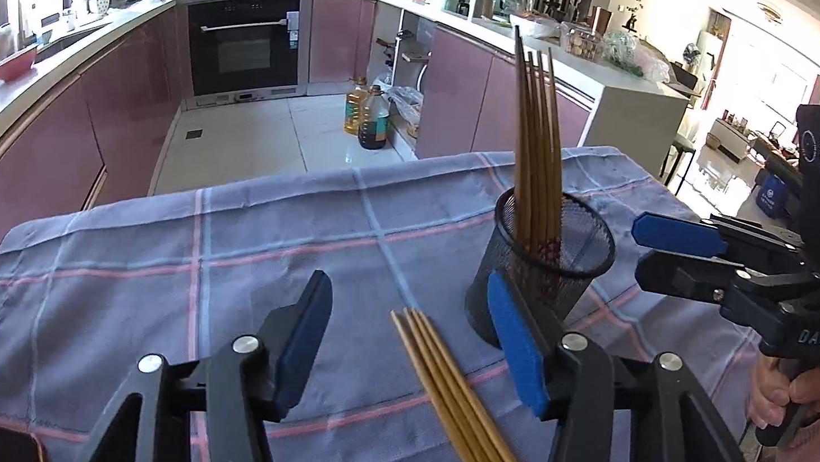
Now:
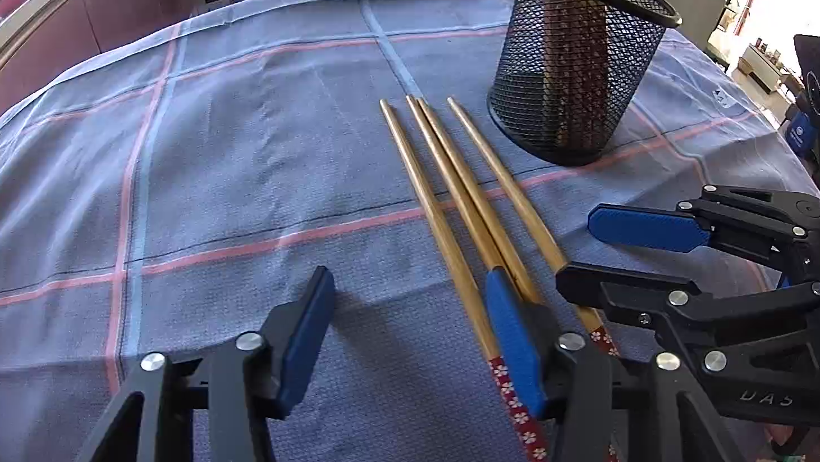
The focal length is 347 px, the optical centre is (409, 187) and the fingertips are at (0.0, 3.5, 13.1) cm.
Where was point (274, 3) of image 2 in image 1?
[286, 189]
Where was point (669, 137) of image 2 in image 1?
[611, 305]
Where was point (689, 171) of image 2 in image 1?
[624, 338]
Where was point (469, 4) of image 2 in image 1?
[450, 191]
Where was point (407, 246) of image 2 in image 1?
[412, 425]
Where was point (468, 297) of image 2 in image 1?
[460, 446]
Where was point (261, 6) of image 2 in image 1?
[274, 190]
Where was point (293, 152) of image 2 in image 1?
[325, 358]
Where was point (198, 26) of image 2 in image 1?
[219, 202]
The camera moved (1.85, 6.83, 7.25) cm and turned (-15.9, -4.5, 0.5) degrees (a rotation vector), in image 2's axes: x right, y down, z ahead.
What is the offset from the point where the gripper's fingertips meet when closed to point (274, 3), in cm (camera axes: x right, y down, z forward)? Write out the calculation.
In image 1: (286, 189)
Lens distortion: too large to triangulate
Depth by eye: about 24.5 cm
Right of the camera: about -11.3 cm
Down from the camera: about -15.5 cm
From the fingertips = (right, down, depth) - fingertips = (-11.3, -15.5, 24.5) - (0.0, 3.5, 13.1) = (-11.3, -19.0, 11.4) cm
Between the fingers? no
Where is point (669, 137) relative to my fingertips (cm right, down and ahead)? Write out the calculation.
In image 1: (611, 305)
Lens distortion: too large to triangulate
Depth by eye: about 19.7 cm
Right of the camera: about 18.9 cm
Down from the camera: about -3.7 cm
From the fingertips = (right, down, depth) - fingertips = (18.9, -3.7, 19.7) - (0.0, 3.5, 13.1) = (18.9, -7.2, 6.6) cm
Between the fingers? no
